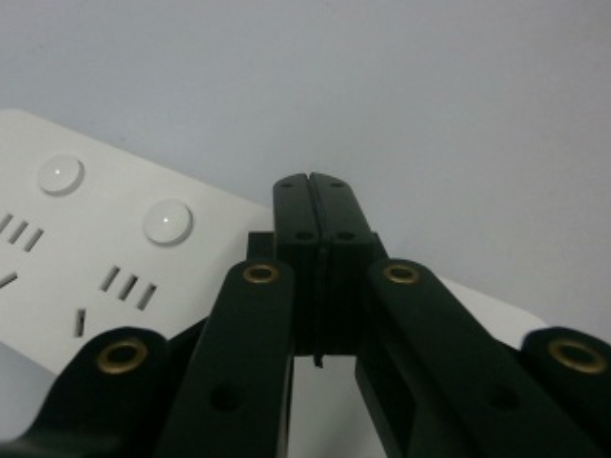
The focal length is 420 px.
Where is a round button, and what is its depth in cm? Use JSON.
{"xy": [60, 176], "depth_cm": 13.3}
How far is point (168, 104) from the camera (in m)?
0.185
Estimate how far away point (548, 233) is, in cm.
14.7
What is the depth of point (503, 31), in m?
0.189
